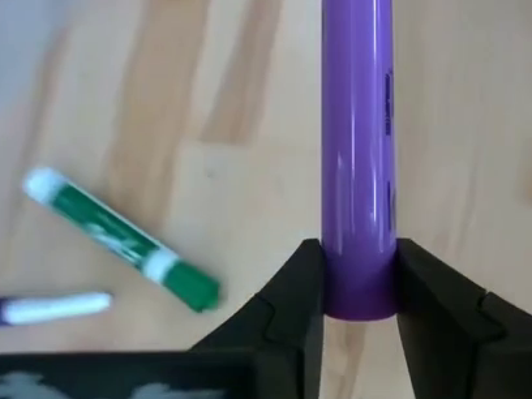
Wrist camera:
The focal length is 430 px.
Would pushing the green-labelled marker seen at column 47, row 187 to the right, as seen from the camera, move it toward the purple marker seen at column 357, row 51? Answer: yes
From the camera's view, which way should the green-labelled marker seen at column 47, row 187 be slid if it is meant to get closer to the purple marker seen at column 357, row 51 sideways: right or left? Answer: right
If the gripper traveled in a straight line from the camera to each object, which trip would be longer, the purple marker seen at column 357, row 51 or the green-labelled marker seen at column 47, row 187? Answer: the green-labelled marker
Which of the green-labelled marker seen at column 47, row 187 or the purple marker seen at column 357, row 51 would a wiper moving upward from the image's bottom border reach sooner? Answer: the green-labelled marker
